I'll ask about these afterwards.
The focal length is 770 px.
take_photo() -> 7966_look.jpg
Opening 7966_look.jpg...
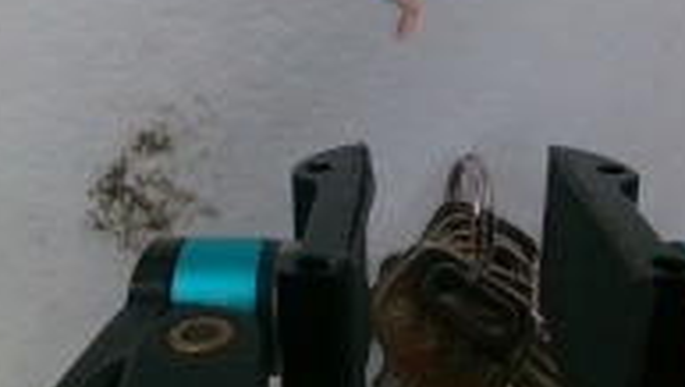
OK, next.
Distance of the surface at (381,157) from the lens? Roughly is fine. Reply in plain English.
Roughly 13 cm.
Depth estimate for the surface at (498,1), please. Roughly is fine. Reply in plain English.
13 cm, roughly.
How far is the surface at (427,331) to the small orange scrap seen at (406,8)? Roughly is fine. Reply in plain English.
Roughly 5 cm.
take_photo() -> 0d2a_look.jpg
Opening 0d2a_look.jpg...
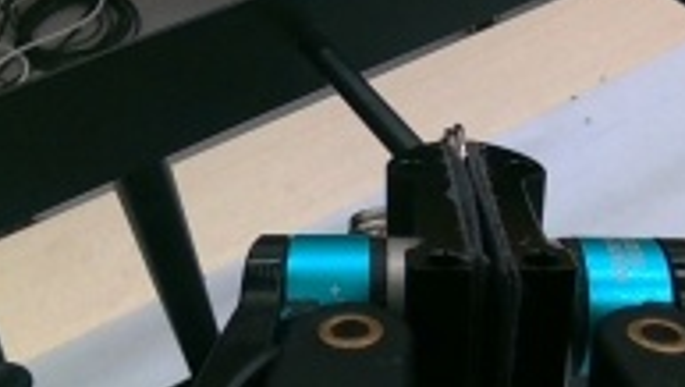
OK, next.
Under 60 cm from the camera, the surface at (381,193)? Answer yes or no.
Yes.
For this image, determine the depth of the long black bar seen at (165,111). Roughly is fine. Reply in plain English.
It's roughly 13 cm from the lens.
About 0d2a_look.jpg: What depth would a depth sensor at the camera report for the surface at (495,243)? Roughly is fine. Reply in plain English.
I'd say 9 cm.
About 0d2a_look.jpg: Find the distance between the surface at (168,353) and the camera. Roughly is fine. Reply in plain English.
Somewhere near 31 cm.
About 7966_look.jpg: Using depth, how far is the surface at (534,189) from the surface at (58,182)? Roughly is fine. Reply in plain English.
Around 8 cm, point to point.
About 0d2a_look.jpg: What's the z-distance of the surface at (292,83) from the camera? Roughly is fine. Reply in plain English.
Depth: 14 cm.
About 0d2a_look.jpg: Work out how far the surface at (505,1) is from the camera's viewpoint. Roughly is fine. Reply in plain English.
That's 16 cm.
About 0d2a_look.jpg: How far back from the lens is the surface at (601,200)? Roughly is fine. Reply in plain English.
The depth is 34 cm.
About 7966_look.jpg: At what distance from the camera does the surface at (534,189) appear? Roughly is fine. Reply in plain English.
It's 13 cm away.
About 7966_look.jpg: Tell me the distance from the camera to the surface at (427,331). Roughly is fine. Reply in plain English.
Estimated at 13 cm.
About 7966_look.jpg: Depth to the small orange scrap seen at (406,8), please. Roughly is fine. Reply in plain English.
Approximately 13 cm.
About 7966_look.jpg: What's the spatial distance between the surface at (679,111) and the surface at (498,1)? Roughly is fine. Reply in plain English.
Around 4 cm.
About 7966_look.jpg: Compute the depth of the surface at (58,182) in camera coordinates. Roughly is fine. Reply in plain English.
It's 14 cm away.
